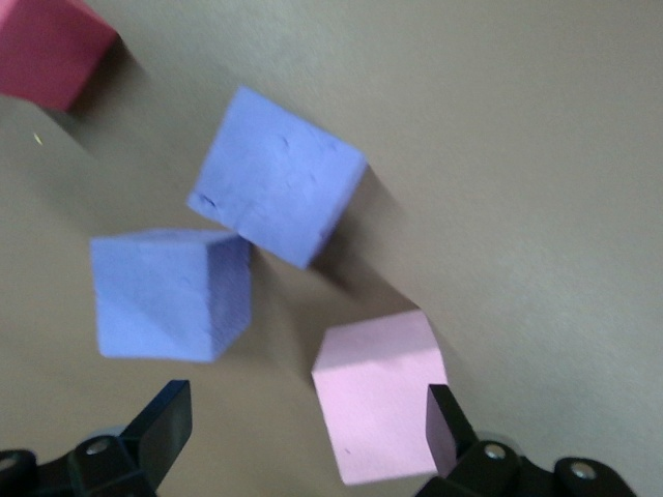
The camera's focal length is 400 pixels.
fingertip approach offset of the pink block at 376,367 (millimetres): 19
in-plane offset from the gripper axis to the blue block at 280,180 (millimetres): 14 left, 93 up
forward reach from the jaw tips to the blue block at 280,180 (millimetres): 21
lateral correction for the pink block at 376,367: right
